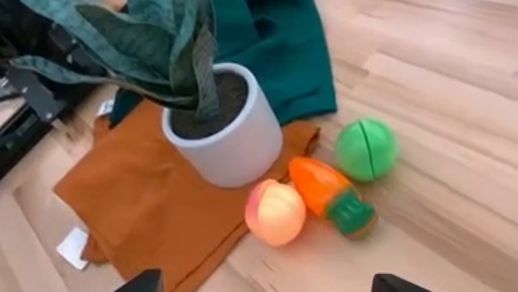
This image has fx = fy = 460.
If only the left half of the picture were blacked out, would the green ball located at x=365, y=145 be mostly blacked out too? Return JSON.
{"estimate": "no"}

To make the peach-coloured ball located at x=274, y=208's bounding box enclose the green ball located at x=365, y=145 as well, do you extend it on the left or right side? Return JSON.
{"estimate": "right"}

